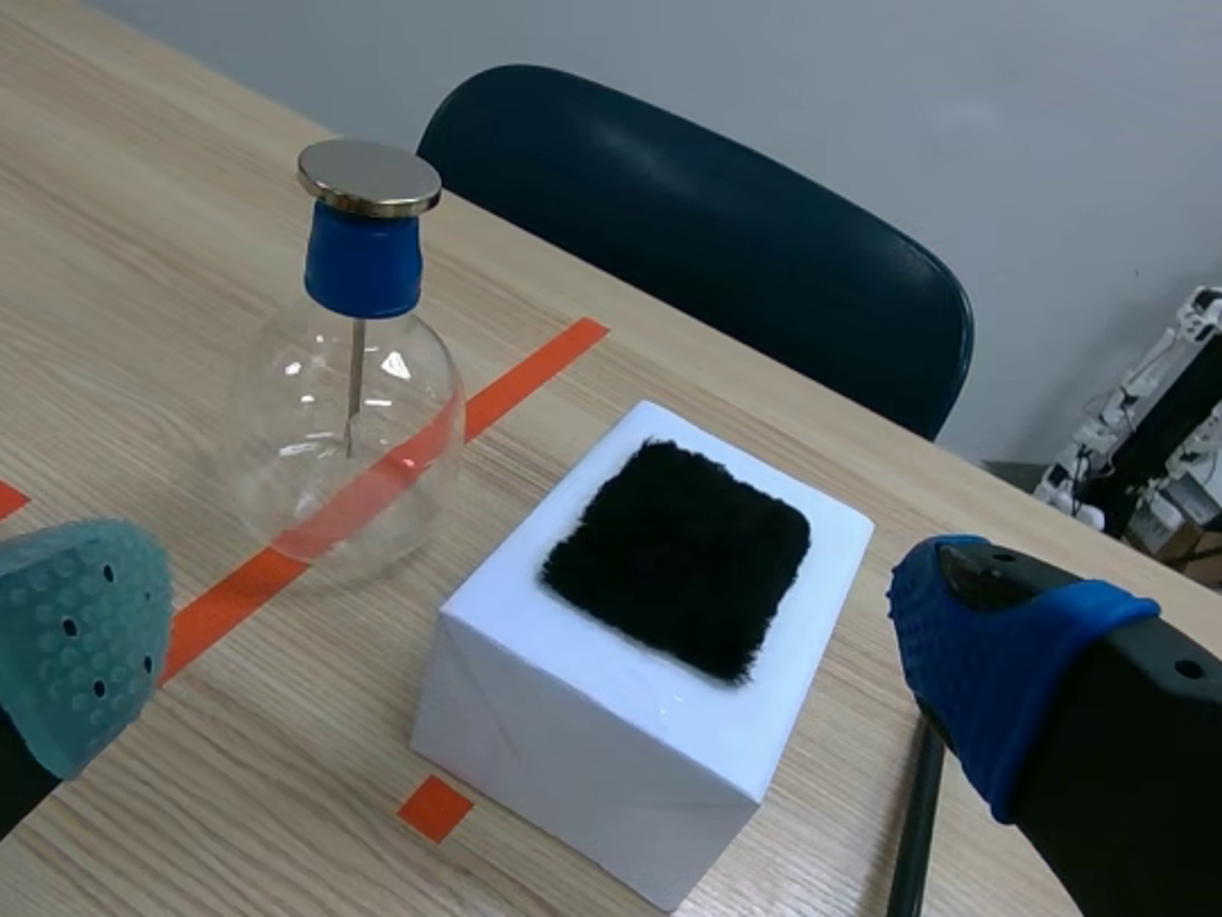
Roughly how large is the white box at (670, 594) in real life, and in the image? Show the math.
Physical size ≈ 16.1 cm
Edges: (528, 818), (756, 461)
Apparent size = √((756 - 528)² + (818 - 461)²) = 424 px
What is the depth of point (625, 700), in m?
0.262
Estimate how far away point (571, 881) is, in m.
0.303
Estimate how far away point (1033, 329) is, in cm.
155.2
